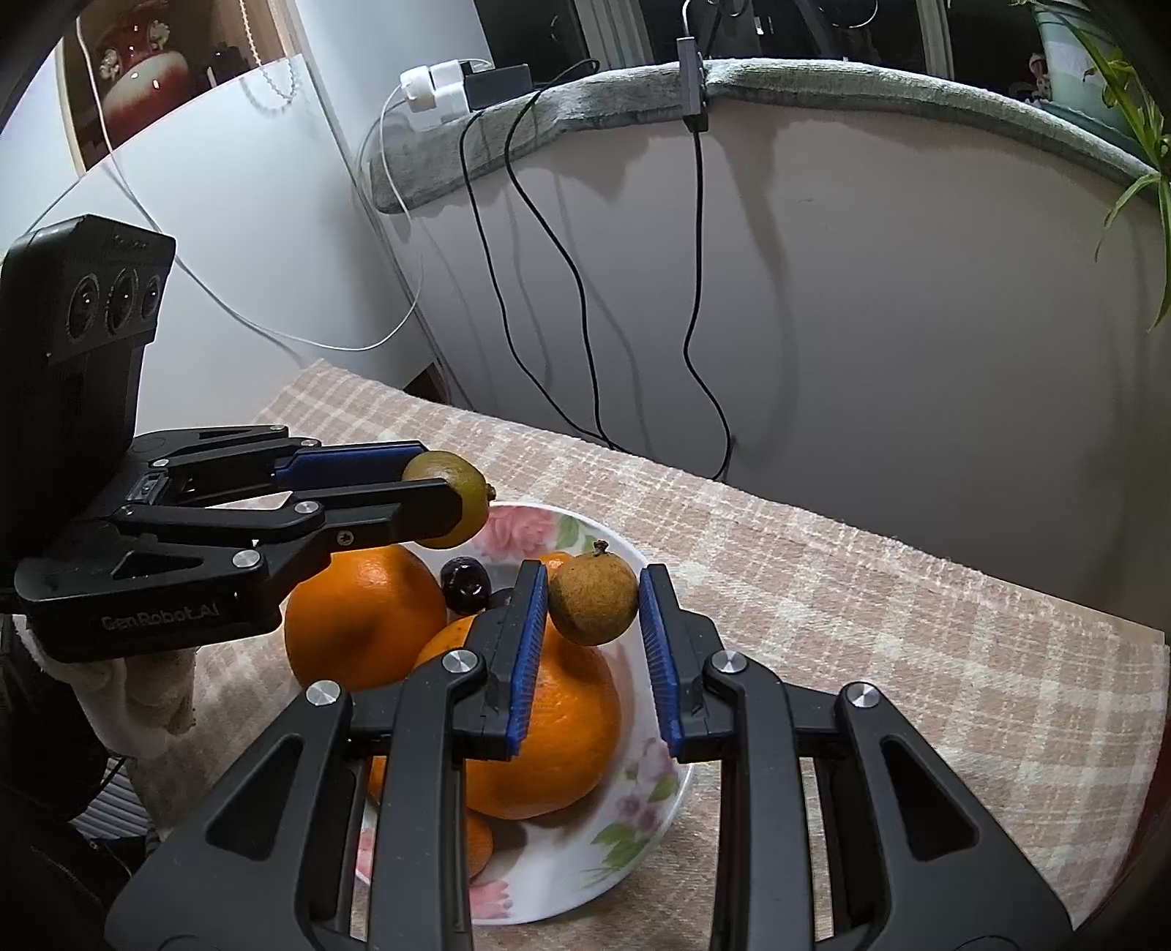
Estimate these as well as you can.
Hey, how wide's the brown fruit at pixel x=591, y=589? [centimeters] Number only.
2.6

